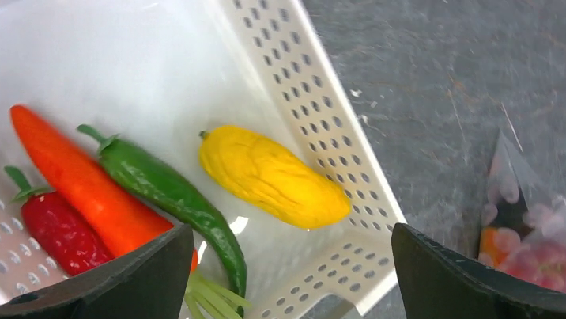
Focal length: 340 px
From the camera's point of view, which is nearer: the white basket at x=328, y=134 or the red chilli at x=59, y=229? Tell me briefly.

Going with the red chilli.

Report the depth value at the green chilli at x=170, y=194. Tell me briefly.

That's 22.5 cm.

Is the yellow mango at x=273, y=178's width bigger than 3 cm?

yes

From the camera, how far is the orange carrot at x=84, y=191? Tell me briefly.

Somewhere near 20.4 cm.

Compute the real length of the yellow mango at x=273, y=178. Tell me briefly.

11.8 cm or so.

What depth does the camera see the yellow mango at x=273, y=178 at? Tell me briefly.

23.8 cm.

